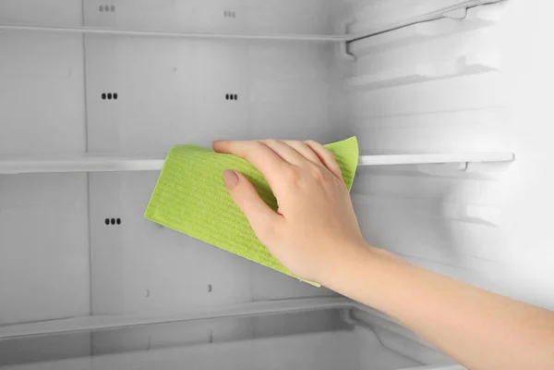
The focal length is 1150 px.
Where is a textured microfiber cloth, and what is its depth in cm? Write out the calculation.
Pixel: (212, 202)
Edge pixels: (146, 209), (351, 185)
Apparent size = √((351 - 146)² + (209 - 185)²) = 206 px
True size ≈ 18.5 cm
Depth = focal length × true size / apparent size = 1150 × 18.5 / 206 = 103.3 cm
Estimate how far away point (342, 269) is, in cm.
92.5
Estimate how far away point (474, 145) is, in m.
1.13
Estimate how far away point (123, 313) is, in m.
1.28
